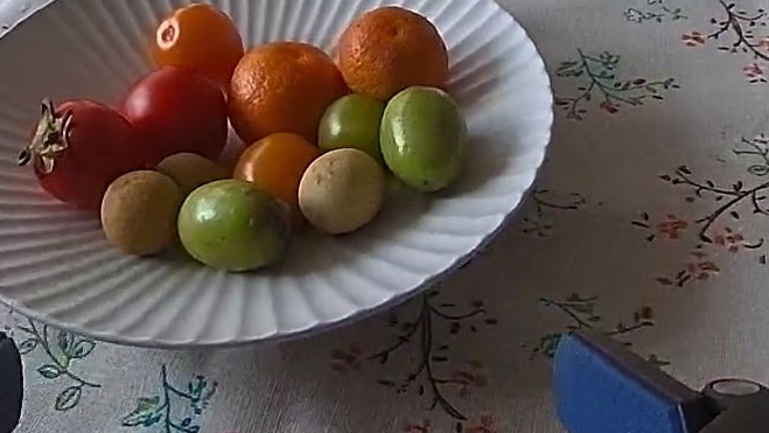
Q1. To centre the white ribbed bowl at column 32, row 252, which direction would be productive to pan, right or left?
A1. left

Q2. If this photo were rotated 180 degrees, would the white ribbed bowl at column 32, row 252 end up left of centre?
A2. no

